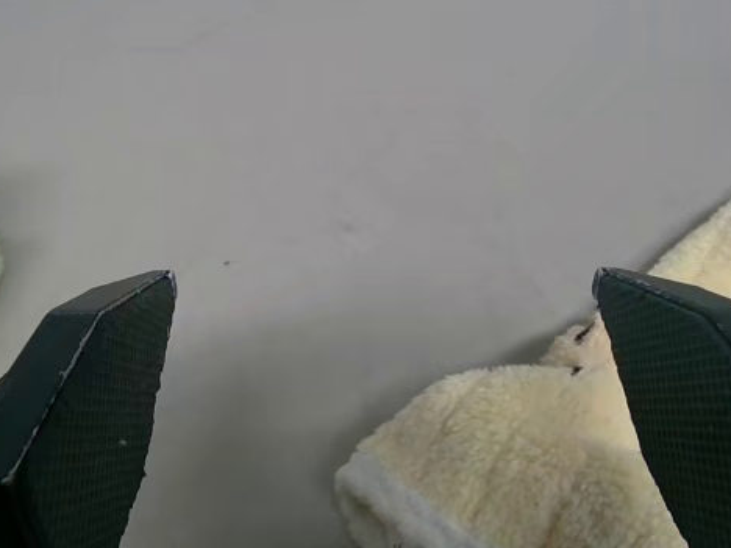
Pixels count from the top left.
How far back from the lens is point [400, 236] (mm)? 215
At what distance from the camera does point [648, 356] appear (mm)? 93
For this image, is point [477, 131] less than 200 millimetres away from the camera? Nope
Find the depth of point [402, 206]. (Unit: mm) 226
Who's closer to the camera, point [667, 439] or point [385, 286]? point [667, 439]
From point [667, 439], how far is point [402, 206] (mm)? 149
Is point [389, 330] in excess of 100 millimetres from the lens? Yep
